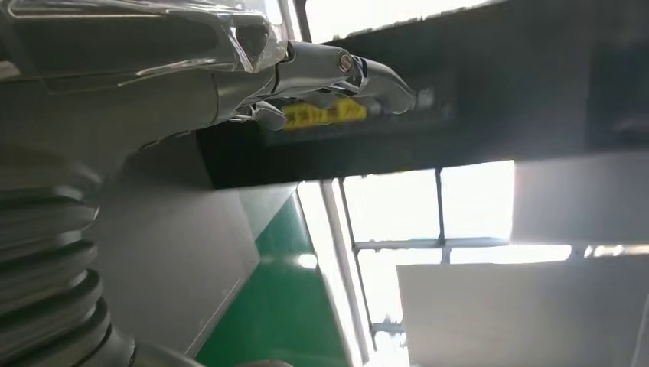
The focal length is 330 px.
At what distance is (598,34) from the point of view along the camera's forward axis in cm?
25.7

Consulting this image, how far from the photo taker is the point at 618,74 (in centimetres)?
26.4

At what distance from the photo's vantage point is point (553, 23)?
0.857ft

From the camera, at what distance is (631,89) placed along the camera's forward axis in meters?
0.27
